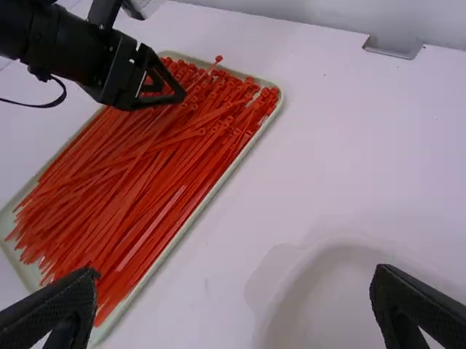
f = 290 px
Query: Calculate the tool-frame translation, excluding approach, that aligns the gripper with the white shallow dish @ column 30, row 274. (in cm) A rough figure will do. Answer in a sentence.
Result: Move the gripper 25 centimetres left and 18 centimetres down.
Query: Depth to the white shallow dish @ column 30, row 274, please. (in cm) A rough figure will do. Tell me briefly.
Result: Approximately 34 centimetres.
